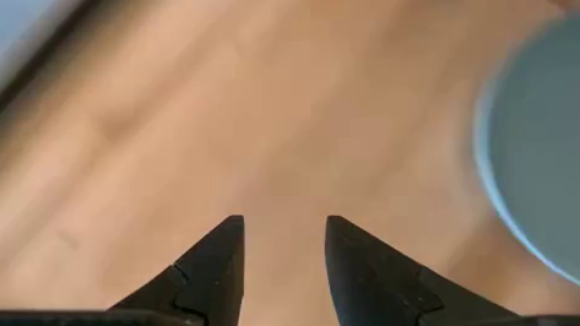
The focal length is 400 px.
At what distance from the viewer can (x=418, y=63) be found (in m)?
0.289

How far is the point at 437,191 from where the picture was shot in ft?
0.894

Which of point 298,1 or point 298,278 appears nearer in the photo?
point 298,278

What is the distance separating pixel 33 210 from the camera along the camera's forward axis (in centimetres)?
29.9

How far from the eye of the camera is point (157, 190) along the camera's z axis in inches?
11.48

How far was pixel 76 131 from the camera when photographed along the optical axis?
30.7 cm

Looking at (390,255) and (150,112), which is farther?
(150,112)

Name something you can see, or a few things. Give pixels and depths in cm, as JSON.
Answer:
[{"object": "grey-teal plate", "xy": [578, 162], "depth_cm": 26.4}]

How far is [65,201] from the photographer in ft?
0.976

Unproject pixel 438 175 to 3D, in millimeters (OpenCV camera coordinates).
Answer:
(98, 9, 274)

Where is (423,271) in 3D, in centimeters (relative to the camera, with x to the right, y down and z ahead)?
(2.4, 2.0, 7.5)

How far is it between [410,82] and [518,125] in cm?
7.3

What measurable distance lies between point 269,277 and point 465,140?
162 millimetres

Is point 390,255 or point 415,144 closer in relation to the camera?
point 390,255

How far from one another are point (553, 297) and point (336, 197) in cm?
14.3

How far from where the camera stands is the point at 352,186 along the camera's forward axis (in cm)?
27.8

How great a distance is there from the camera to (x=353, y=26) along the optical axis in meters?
0.299

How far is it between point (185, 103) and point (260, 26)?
83 mm
